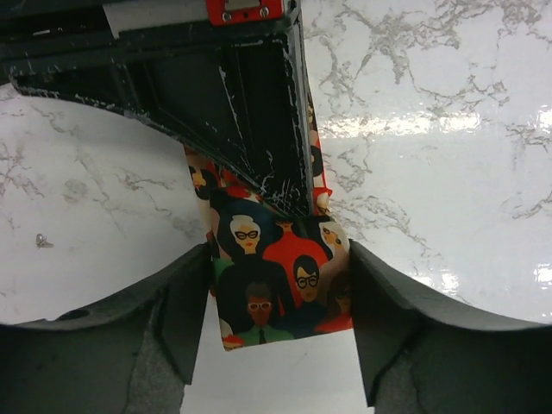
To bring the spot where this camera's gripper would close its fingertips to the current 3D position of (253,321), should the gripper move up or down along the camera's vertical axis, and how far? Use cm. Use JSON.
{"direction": "down", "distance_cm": 2.6}

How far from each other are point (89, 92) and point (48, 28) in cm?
2.1

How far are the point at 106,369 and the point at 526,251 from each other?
7.82 inches

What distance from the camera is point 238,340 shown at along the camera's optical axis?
0.134 metres

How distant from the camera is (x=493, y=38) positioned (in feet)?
0.557

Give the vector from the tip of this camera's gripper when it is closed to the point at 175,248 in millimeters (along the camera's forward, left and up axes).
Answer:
(27, 53, -2)

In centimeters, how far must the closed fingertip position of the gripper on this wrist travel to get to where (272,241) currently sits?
1.4

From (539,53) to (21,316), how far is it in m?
0.303

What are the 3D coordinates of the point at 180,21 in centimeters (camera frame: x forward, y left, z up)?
(8.9, 2.7, 5.0)

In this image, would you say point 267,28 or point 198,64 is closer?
point 267,28

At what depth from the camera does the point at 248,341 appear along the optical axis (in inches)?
5.27

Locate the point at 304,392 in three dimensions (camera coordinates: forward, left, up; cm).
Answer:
(18.1, -1.3, -9.9)

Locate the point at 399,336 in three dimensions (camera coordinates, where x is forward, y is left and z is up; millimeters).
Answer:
(83, -29, -31)

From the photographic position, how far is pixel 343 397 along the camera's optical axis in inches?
7.15

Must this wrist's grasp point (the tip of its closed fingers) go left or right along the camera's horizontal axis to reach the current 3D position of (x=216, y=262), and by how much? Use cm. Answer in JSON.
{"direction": "left", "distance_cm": 2.4}

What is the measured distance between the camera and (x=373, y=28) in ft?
0.555

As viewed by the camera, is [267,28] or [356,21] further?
[356,21]

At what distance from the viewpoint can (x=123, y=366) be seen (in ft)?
0.222

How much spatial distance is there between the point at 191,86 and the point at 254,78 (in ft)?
0.075

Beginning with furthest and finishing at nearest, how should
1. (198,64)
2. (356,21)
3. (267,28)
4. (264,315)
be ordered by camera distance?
(356,21)
(264,315)
(198,64)
(267,28)

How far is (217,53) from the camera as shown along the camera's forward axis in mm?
106

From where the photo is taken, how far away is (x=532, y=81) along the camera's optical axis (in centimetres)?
17.1

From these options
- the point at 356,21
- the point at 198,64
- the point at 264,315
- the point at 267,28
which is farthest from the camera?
the point at 356,21

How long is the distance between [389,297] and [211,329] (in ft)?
0.387

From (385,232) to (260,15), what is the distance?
0.125 m

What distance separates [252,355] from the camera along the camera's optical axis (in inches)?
7.09

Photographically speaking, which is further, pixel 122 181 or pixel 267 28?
pixel 122 181
